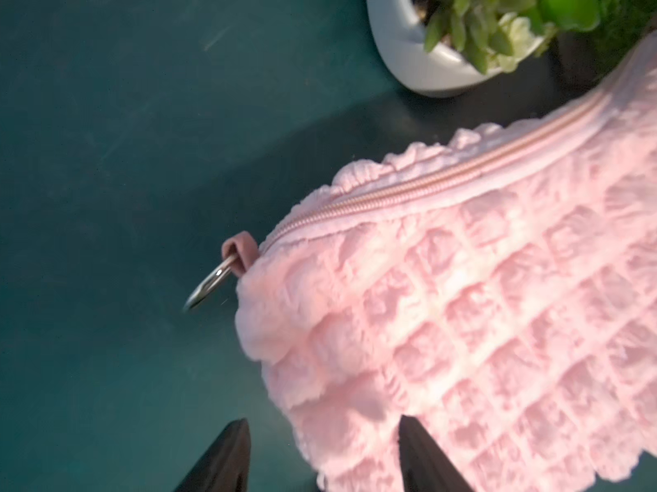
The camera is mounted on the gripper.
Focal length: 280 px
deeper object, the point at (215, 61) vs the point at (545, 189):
The point at (215, 61)
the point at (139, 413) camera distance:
14.6 cm
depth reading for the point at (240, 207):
14.5 cm
